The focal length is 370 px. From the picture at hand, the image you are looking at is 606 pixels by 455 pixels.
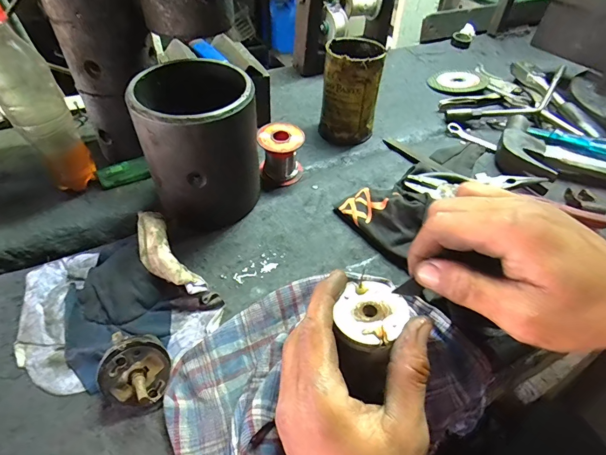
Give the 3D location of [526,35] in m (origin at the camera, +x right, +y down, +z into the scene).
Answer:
(0.531, -0.457, 0.879)

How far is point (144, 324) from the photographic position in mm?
315

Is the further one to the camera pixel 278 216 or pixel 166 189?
pixel 278 216

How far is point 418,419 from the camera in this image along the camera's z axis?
8.10 inches

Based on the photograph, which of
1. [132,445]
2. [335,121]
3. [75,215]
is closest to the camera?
[132,445]

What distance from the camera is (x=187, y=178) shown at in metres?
0.341

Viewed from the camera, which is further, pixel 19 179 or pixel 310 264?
pixel 19 179

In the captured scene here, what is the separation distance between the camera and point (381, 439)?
0.200 metres

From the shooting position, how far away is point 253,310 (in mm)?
311

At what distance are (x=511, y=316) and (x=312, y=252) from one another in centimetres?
21.4

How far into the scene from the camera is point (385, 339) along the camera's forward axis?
0.732ft

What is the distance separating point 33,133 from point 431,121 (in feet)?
1.656

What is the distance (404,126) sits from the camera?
1.817 feet

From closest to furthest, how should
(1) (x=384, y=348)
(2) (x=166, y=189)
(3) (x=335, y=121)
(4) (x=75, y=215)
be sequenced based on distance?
(1) (x=384, y=348) < (2) (x=166, y=189) < (4) (x=75, y=215) < (3) (x=335, y=121)

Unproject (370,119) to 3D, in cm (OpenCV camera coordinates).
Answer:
(9.1, -14.6, 50.0)

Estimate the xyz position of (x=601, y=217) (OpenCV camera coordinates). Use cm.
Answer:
(30.1, -1.1, 37.3)

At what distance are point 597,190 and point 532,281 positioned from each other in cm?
35.4

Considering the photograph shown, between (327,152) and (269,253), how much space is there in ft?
0.602

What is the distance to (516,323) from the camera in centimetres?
19.5

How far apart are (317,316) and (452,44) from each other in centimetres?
79.7

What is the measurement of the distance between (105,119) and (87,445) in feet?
1.048

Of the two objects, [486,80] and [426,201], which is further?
[486,80]

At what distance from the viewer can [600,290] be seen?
0.612 ft
